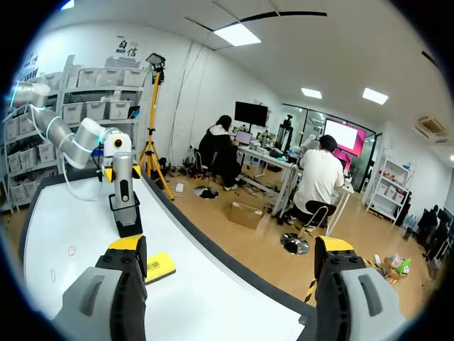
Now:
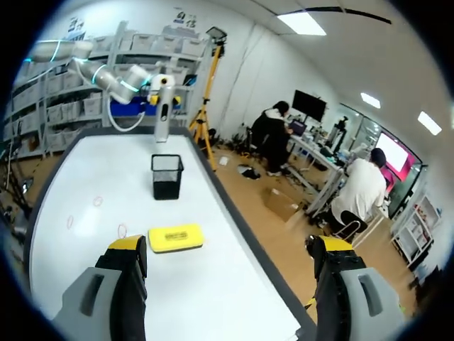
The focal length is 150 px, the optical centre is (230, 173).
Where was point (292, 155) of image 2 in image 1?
[244, 166]
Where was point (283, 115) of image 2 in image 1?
[227, 129]
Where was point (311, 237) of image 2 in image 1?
[286, 236]
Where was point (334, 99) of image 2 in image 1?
[275, 101]
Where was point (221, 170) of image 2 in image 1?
[179, 197]
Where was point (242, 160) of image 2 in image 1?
[197, 182]
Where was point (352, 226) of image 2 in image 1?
[321, 212]
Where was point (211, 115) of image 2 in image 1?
[159, 144]
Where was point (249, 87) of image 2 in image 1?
[190, 109]
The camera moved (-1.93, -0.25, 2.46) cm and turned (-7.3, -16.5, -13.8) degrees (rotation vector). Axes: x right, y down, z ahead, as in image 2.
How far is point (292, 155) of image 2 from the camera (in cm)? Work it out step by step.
In image 1: (244, 166)
Lens distortion: small
Corrected for the turn = (244, 166) rotated by (7.3, 16.5, 13.8) degrees = (294, 155)
Shift in x = 294 - 292 = 2 px, too small to triangulate
Depth by eye ~ 322.5 cm
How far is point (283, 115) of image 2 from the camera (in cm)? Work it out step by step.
In image 1: (227, 129)
Lens distortion: too large to triangulate
Depth by eye ~ 173.9 cm
